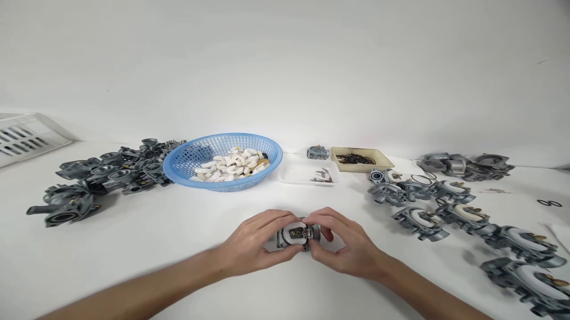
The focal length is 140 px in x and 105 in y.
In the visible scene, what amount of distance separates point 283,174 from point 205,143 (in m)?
0.275

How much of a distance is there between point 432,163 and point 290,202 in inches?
21.71

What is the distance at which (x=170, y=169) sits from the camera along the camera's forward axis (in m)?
0.304

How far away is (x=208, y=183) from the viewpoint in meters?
0.275

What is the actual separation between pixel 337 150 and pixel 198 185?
1.449 ft

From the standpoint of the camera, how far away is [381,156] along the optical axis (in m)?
0.486

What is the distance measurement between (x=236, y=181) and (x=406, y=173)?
558mm

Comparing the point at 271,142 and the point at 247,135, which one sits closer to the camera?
the point at 271,142

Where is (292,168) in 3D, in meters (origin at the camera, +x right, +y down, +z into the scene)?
(0.027, 0.040, 0.454)

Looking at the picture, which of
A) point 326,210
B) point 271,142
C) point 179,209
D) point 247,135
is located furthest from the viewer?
point 247,135

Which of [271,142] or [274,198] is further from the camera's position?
[271,142]

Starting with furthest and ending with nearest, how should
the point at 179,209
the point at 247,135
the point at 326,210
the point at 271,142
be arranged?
the point at 247,135, the point at 271,142, the point at 179,209, the point at 326,210

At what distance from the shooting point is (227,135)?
18.24 inches

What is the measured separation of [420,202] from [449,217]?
6.7cm

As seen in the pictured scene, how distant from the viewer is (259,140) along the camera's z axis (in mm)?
456

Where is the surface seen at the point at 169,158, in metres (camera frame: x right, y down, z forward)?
(-0.268, -0.001, 0.322)

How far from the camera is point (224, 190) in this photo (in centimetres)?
32.7

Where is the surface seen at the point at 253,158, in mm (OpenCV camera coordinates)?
(-97, -3, 436)

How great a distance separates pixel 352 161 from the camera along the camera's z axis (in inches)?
19.54

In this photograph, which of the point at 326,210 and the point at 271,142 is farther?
the point at 271,142

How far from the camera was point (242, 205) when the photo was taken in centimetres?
32.8

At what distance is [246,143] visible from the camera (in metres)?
0.479

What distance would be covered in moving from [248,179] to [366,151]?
1.466 feet
